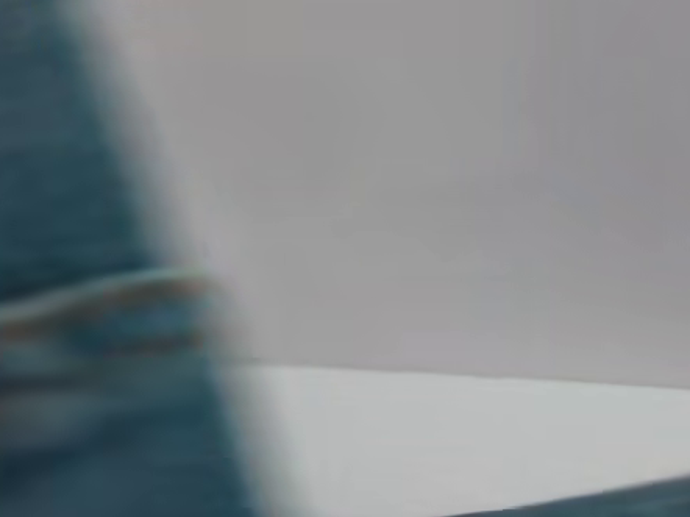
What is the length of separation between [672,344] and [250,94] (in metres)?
0.185

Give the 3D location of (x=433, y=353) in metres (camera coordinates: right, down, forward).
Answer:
(0.037, 0.040, 0.397)

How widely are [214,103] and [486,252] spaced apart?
4.69 inches

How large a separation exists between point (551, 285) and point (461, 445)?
0.070 metres

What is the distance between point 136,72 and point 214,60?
34 millimetres

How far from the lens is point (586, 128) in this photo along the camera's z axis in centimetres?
32.3

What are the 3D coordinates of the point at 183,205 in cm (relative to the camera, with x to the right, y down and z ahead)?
(-6.6, -2.2, 39.7)

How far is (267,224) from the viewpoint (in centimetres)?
38.9

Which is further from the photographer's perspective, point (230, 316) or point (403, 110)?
point (230, 316)

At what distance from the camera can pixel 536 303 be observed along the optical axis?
365mm

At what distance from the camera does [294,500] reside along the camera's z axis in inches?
13.33

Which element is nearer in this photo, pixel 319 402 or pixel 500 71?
pixel 500 71

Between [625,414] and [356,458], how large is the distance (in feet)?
0.331

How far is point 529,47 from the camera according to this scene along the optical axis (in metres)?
0.316

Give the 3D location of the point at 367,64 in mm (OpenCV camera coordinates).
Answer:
(8, -70, 338)

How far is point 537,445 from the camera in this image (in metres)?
0.339

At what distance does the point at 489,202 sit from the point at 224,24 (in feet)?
0.385

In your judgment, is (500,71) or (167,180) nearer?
(500,71)

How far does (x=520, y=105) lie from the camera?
327mm

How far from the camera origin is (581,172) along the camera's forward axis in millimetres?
331

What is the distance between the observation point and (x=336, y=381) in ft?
1.350
